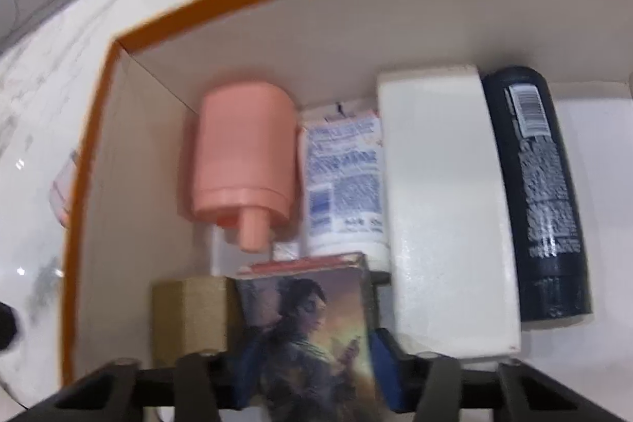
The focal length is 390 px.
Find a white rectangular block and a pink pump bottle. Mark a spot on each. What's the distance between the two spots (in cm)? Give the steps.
White rectangular block: pixel (447, 208), depth ≈ 17.6 cm
Pink pump bottle: pixel (241, 156), depth ≈ 18.7 cm
Offset across the image ≈ 10.4 cm
Depth offset = 18.7 - 17.6 = 1.1 cm
Distance = sqrt(offset across the image^2 + depth offset^2) = sqrt(10.4^2 + 1.1^2) = 10.5 cm
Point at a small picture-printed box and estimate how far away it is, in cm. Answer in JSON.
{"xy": [309, 342], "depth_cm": 13.1}
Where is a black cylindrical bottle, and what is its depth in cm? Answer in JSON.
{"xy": [540, 193], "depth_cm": 16.3}
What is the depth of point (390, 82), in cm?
19.7
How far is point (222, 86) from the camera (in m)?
0.20
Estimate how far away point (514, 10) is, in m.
0.14
